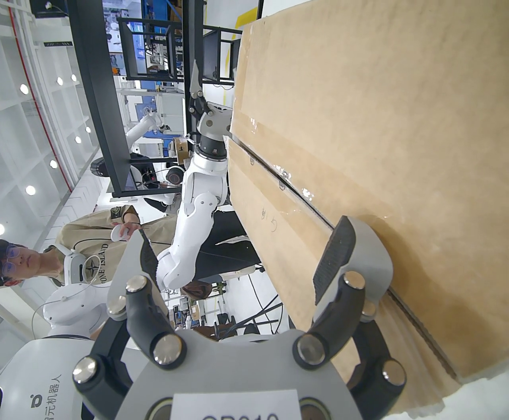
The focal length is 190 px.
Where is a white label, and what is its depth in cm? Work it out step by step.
Pixel: (236, 405)
Opposite edges: (172, 404), (299, 404)
Span in the image = 299 − 172 = 127 px
Physical span ≈ 3.1 cm
Depth = focal length × physical span / span in the image = 190 × 3.1 / 127 = 4.6 cm
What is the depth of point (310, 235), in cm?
14.9
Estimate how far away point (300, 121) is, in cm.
13.4
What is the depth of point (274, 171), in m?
0.18
